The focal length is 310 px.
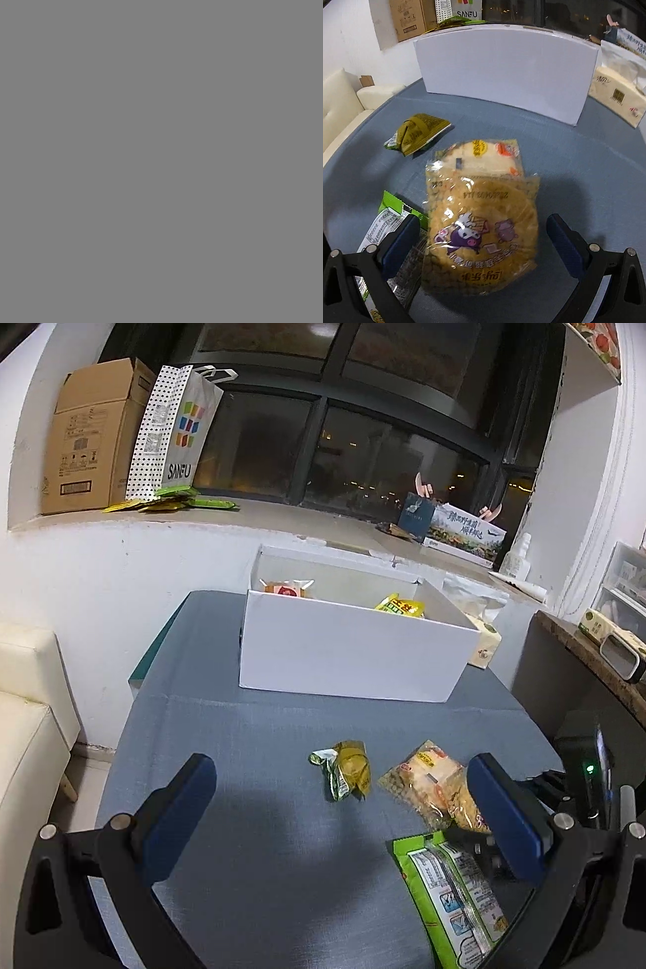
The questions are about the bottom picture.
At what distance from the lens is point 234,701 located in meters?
0.321

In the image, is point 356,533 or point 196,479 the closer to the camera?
point 356,533

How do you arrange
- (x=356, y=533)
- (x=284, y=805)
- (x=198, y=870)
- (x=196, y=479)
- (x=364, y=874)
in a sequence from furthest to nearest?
1. (x=196, y=479)
2. (x=356, y=533)
3. (x=284, y=805)
4. (x=364, y=874)
5. (x=198, y=870)

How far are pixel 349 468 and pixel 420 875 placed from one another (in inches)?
43.97

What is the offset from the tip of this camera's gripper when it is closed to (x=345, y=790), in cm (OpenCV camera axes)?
(0.8, 7.4, 10.2)

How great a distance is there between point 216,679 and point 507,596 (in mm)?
494

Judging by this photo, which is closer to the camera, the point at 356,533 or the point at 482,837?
the point at 482,837

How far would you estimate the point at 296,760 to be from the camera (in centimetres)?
27.2

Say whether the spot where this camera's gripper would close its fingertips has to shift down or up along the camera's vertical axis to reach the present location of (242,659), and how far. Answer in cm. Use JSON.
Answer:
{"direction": "up", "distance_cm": 3.0}

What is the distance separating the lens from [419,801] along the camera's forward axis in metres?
0.243

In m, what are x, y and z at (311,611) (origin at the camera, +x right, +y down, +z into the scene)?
(-0.011, -0.034, 0.301)

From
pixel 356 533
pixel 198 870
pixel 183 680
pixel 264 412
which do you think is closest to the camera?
pixel 198 870

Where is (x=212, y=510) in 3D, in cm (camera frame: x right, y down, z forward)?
(-26.0, -32.0, 63.3)

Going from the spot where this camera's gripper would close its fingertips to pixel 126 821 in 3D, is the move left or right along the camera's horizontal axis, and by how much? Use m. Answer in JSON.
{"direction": "left", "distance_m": 0.064}

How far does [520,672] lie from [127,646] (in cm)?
107.7

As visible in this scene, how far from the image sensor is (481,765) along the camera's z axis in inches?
3.48

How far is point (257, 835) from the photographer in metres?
0.198

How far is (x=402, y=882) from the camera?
0.180 m

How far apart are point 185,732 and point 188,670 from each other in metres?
0.101

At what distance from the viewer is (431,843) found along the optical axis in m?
0.202

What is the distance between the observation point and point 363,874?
0.604ft

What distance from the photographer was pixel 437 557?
0.751 meters

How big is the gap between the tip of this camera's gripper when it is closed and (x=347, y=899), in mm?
143

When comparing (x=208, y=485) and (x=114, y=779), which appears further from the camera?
(x=208, y=485)

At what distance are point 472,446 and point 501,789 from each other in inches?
49.82

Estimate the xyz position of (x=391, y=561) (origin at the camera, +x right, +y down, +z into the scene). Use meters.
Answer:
(0.134, -0.170, 0.583)

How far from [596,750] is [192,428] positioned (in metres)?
1.069
